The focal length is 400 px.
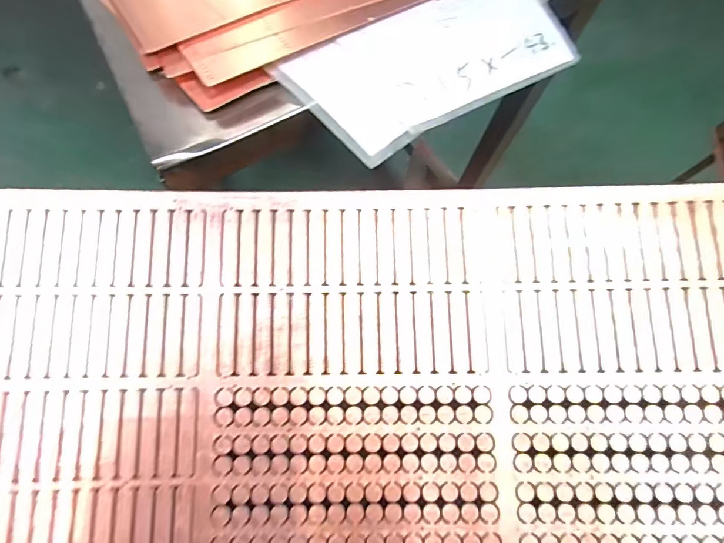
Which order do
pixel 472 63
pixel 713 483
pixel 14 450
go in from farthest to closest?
1. pixel 472 63
2. pixel 713 483
3. pixel 14 450

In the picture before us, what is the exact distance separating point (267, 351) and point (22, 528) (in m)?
0.173

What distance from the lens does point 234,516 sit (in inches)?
9.56

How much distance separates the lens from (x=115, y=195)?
0.264 meters

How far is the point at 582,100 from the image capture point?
4.814ft

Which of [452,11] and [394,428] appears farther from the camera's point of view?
[452,11]

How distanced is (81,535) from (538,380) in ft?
0.960

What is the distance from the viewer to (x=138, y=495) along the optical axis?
0.783 ft

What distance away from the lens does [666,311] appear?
27.2 cm

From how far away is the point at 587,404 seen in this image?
0.264 metres

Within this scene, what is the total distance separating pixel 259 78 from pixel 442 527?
0.399 meters

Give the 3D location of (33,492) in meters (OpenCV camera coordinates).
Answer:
(-0.196, 0.131, 0.231)

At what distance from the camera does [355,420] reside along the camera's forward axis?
0.258m

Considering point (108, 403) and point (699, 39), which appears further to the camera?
point (699, 39)

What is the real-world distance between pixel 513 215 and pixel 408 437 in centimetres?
16.2

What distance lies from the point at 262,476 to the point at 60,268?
0.612 ft

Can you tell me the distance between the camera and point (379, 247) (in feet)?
0.903

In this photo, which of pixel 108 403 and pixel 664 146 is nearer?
pixel 108 403

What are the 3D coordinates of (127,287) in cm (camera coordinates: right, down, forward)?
(-15.4, 1.1, 25.6)

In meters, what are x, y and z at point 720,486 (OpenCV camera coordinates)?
(0.212, 0.128, 0.257)

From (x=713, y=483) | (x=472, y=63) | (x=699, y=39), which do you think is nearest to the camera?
(x=713, y=483)

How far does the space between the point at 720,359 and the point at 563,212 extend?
0.130 m

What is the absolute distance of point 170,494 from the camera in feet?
0.792
